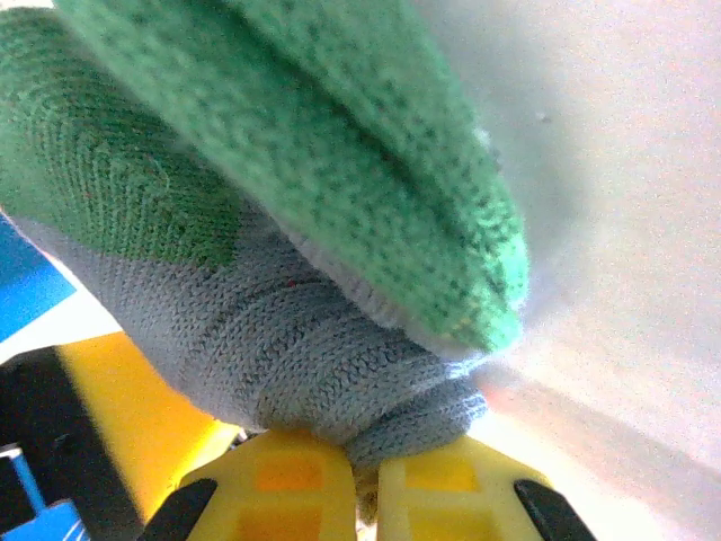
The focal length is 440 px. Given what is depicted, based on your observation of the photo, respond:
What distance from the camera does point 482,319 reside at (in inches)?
2.51

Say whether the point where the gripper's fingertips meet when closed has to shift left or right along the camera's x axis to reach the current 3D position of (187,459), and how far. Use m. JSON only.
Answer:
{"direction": "left", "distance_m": 0.047}

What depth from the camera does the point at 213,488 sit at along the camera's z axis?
0.061 meters

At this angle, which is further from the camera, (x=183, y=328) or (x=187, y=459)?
(x=187, y=459)

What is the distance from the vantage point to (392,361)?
7.1cm

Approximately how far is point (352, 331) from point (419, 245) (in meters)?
0.021

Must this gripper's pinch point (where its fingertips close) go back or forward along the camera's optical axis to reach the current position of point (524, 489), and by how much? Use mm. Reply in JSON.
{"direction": "back", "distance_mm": 34}

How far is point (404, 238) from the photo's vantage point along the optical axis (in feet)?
0.198

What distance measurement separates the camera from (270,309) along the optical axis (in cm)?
7.6

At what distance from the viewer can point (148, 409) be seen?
0.394 ft

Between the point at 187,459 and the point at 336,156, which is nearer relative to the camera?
the point at 336,156

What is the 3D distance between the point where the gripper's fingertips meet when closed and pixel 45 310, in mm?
567

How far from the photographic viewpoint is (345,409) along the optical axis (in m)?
0.069

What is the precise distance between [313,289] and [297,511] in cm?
3.5

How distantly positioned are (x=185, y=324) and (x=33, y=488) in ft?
0.282

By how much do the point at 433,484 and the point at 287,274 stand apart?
0.042 metres

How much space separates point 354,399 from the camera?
0.227 feet

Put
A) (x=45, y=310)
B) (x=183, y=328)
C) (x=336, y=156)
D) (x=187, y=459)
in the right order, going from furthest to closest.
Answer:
(x=45, y=310) → (x=187, y=459) → (x=183, y=328) → (x=336, y=156)

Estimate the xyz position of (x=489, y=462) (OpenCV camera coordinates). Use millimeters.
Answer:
(20, 29, 68)

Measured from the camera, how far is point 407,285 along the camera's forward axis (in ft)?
0.206

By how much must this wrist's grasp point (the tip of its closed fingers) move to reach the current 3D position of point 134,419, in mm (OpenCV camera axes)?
(-62, 7, 26)

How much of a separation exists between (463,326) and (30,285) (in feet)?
1.943

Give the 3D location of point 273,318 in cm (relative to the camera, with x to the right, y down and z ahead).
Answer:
(-1.5, 0.8, 7.6)

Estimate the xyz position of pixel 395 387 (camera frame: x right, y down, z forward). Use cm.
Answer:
(0.6, 1.8, 6.9)

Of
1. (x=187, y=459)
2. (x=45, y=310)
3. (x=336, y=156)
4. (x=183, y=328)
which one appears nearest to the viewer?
(x=336, y=156)

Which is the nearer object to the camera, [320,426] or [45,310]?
[320,426]
